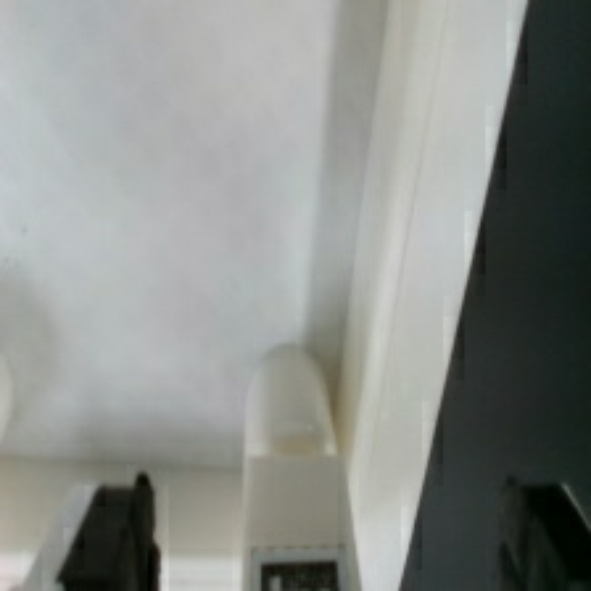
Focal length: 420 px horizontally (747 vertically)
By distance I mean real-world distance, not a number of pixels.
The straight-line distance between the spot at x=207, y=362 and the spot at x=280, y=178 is four centimetres.
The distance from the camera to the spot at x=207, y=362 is thirteen centimetres.
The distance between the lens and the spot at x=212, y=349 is thirteen centimetres.
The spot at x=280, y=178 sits fourteen centimetres from the camera.
